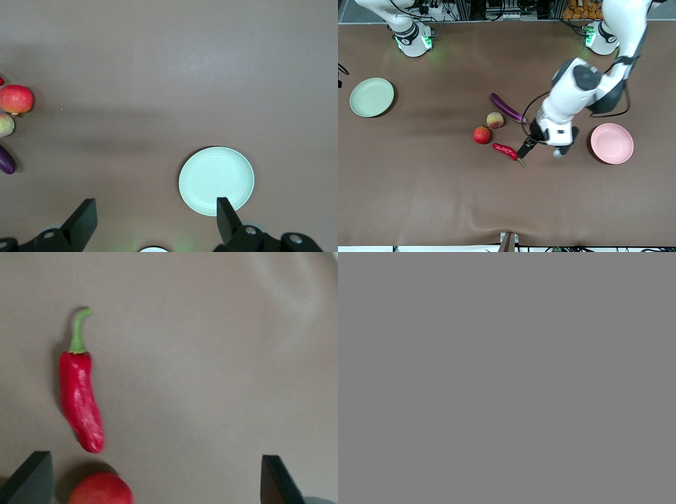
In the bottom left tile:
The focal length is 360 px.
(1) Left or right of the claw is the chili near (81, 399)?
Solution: Left.
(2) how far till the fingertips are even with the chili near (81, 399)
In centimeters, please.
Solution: 21.9 cm.
